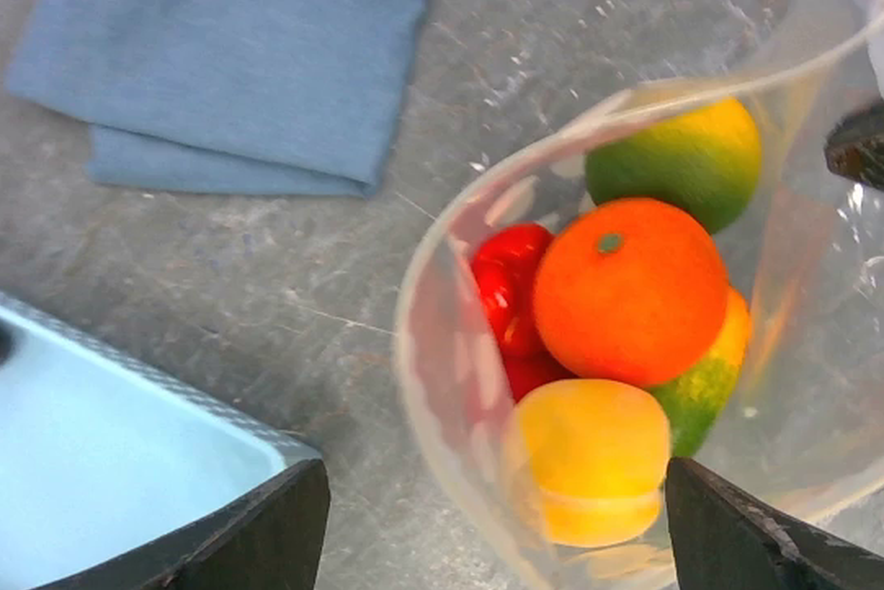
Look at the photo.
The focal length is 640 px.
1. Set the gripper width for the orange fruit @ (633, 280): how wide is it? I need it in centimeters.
7.2 cm
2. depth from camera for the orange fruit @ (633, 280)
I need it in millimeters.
226 mm
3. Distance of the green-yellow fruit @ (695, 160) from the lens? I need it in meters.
0.253 m
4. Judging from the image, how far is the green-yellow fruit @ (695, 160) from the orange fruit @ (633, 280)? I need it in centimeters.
6.7 cm
